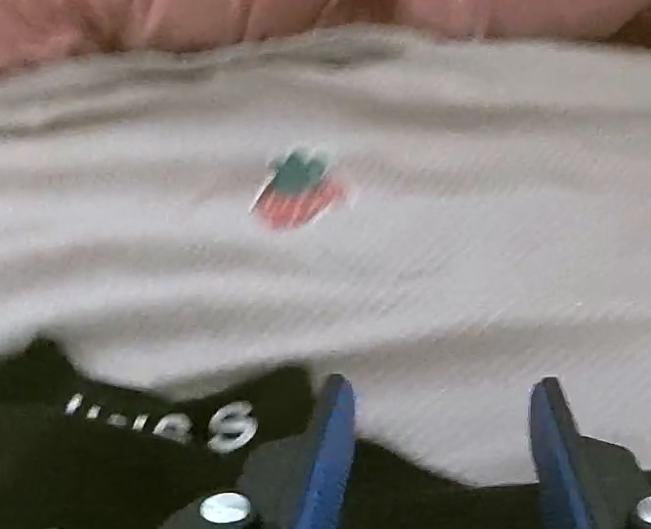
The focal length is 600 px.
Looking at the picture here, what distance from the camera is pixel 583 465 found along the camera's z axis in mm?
82

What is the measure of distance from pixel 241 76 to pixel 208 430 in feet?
0.862

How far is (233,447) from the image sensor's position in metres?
0.220

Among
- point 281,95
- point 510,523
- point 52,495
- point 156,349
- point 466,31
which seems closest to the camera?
point 510,523

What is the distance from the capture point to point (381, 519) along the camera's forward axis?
0.605ft

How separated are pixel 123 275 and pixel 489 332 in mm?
187

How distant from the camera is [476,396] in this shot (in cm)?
22.3

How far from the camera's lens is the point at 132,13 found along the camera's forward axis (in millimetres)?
415

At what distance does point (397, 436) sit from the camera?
0.217m

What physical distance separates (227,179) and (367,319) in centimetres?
14.2

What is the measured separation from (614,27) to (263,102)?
23.7 cm

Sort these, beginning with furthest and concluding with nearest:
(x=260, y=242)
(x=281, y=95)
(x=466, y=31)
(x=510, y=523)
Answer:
(x=281, y=95) > (x=466, y=31) > (x=260, y=242) > (x=510, y=523)

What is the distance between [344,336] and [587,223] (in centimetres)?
13.4

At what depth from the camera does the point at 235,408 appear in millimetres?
231

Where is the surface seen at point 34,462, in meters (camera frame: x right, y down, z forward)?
(-0.123, 0.080, 0.217)

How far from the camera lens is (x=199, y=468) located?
0.211 meters

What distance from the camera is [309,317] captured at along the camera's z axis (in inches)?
10.27

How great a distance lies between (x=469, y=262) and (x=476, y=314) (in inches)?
1.37

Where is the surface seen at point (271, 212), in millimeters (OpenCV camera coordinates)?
(-29, -27, 319)

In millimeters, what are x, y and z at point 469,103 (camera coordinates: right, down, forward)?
(85, -98, 346)

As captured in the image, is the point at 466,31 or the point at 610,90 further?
the point at 466,31

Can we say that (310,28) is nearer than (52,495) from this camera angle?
No
